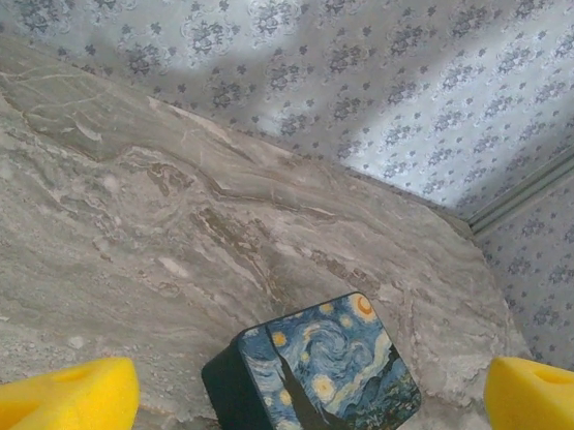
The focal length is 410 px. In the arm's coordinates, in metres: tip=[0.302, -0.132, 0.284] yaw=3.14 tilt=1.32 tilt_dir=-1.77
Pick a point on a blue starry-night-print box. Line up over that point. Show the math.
Blue starry-night-print box: at (312, 385)
Going straight down, the gripper lands: below the image
Error right in the image ≈ 0.147 m
Error up in the image ≈ 0.107 m
Image right, in the arm's axes = (cos(yaw), sin(yaw)) = (cos(3.14), sin(3.14)) = (-1.000, 0.002)
Image up, in the arm's axes = (-sin(yaw), cos(yaw)) = (-0.002, -1.000)
Move = error right * image right + error up * image up = 0.147 * (-1.000, 0.002) + 0.107 * (-0.002, -1.000) = (-0.147, -0.107) m
Target = tip + move = (0.302, -0.132) + (-0.147, -0.107) = (0.155, -0.239) m
Distance to move = sqrt((-0.147)^2 + (-0.107)^2) = 0.182 m
Lined up to begin with (within 0.02 m)? 0.182 >= 0.02, so no
